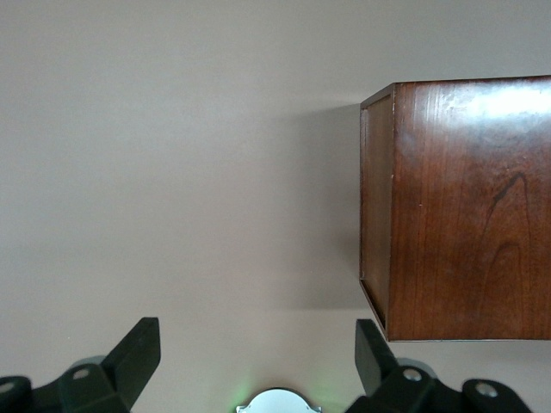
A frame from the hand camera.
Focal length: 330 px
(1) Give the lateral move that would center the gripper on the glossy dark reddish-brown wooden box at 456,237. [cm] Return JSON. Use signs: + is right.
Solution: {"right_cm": 24.1}
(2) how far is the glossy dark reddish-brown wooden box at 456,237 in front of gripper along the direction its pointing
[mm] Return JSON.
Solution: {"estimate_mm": 268}
